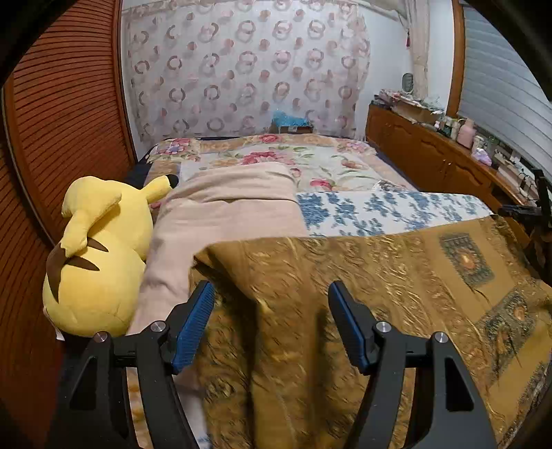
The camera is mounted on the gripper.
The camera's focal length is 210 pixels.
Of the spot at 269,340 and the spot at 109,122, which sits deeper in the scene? The spot at 109,122, it's more distant.
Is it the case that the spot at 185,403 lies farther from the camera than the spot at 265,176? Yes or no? No.
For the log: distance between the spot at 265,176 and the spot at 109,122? It comes to 0.95m.
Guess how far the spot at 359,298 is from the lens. Estimated at 0.14m.
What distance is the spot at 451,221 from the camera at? Maybe 0.28m.
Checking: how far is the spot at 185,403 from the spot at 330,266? Best guess: 0.15m.
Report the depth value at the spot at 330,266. About 0.16m.
